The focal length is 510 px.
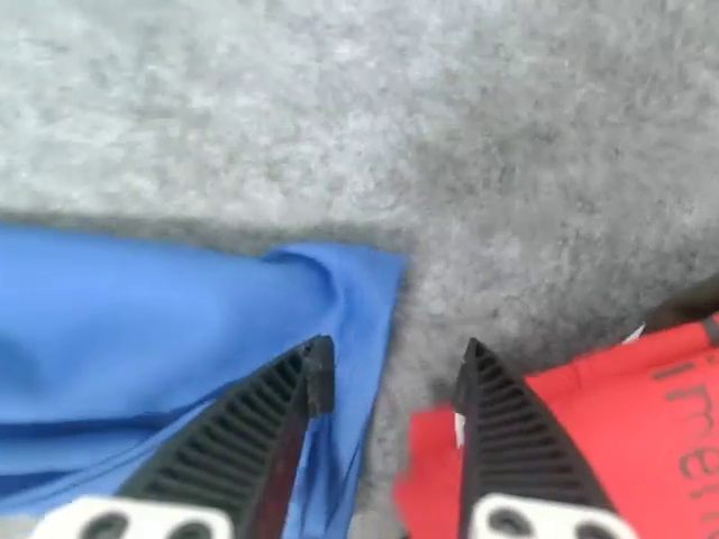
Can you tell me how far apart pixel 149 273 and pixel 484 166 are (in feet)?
0.358

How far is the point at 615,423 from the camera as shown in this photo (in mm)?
136

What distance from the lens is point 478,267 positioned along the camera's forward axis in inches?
6.60

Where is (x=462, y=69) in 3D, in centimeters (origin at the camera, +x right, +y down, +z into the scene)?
(2.7, -5.9, 14.8)

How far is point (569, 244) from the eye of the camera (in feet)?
0.542

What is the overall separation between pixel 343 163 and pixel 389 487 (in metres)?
0.124

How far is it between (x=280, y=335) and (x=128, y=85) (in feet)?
0.286

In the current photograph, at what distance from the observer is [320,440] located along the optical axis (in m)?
0.182

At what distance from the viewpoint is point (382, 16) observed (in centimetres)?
14.4

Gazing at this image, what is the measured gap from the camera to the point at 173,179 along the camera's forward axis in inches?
6.24

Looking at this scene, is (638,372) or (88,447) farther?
(88,447)

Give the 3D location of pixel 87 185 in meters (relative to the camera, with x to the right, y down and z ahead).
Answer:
(-0.088, -0.026, 0.159)

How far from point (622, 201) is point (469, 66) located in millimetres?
65

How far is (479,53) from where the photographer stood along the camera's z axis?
147 millimetres

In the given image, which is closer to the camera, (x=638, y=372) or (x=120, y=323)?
(x=638, y=372)

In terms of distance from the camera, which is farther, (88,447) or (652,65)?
(88,447)

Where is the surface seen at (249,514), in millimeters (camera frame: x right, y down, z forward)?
(-18, 37, 78)

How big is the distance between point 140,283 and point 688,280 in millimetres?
178

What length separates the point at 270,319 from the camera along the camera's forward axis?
6.34 inches

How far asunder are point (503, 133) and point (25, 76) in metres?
0.143

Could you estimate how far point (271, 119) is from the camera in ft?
0.502
